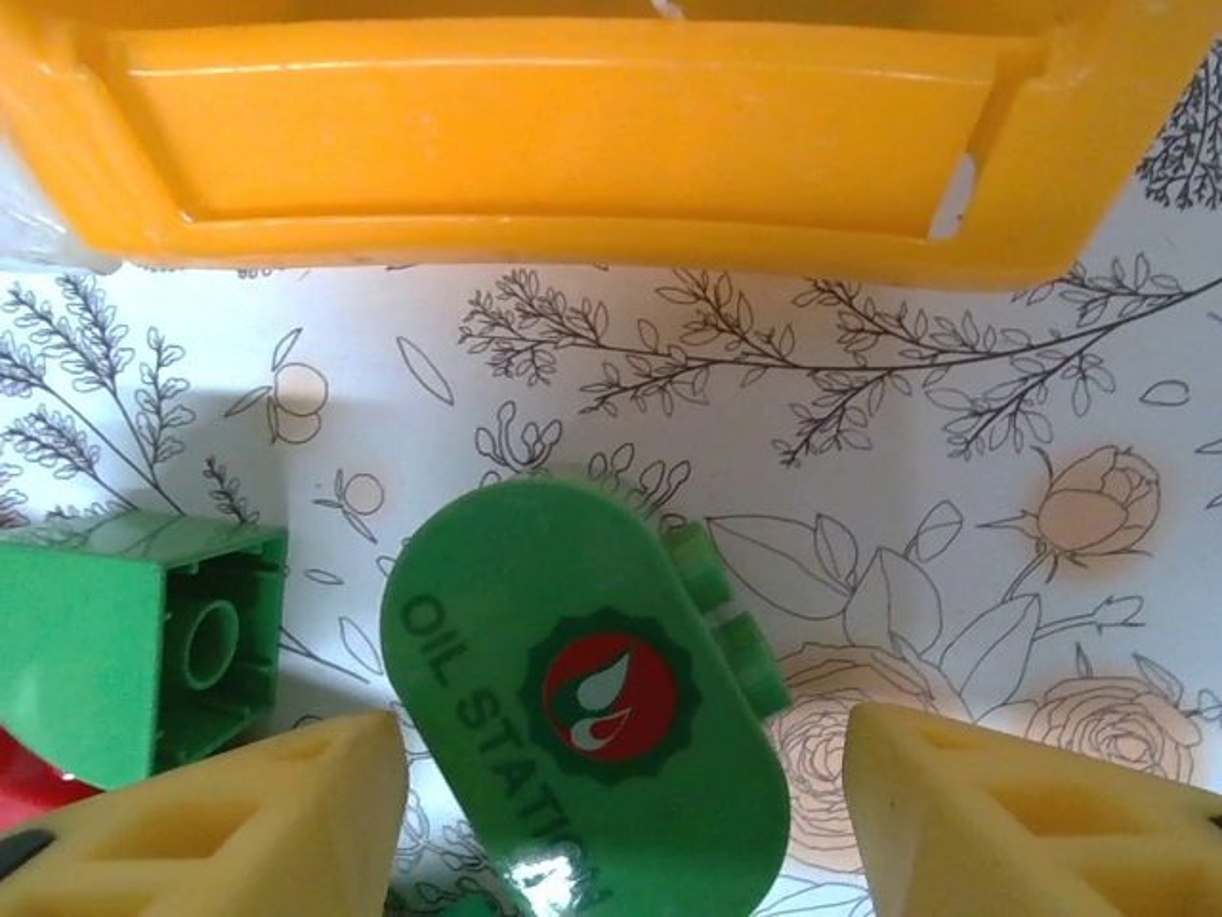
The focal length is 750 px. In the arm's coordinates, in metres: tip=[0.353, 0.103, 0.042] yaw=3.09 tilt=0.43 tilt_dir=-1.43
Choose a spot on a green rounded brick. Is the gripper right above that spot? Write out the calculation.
Green rounded brick: pixel (573, 688)
Where the gripper would land: (626, 742)
Error right in the image ≈ -0.006 m
Error up in the image ≈ 0.009 m
Image right, in the arm's axes = (cos(yaw), sin(yaw)) = (cos(3.09), sin(3.09)) = (-0.999, 0.052)
Image up, in the arm's axes = (-sin(yaw), cos(yaw)) = (-0.052, -0.999)
Move = error right × image right + error up × image up = -0.006 × (-0.999, 0.052) + 0.009 × (-0.052, -0.999) = (0.006, -0.009) m
Target = tip + move = (0.353, 0.103) + (0.006, -0.009) = (0.359, 0.094) m
Length of the move = √(0.006² + (-0.009)²) = 0.011 m
Lined up (within 0.02 m)? 0.011 < 0.02, so yes
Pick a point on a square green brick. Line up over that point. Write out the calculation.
Square green brick: pixel (142, 640)
Where the gripper would land: (626, 742)
Error right in the image ≈ -0.063 m
Error up in the image ≈ 0.014 m
Image right, in the arm's axes = (cos(yaw), sin(yaw)) = (cos(3.09), sin(3.09)) = (-0.999, 0.052)
Image up, in the arm's axes = (-sin(yaw), cos(yaw)) = (-0.052, -0.999)
Move = error right × image right + error up × image up = -0.063 × (-0.999, 0.052) + 0.014 × (-0.052, -0.999) = (0.062, -0.017) m
Target = tip + move = (0.353, 0.103) + (0.062, -0.017) = (0.415, 0.086) m
Length of the move = √(0.062² + (-0.017)²) = 0.064 m
Lined up already (within 0.02 m)? 0.064 ≥ 0.02, so no
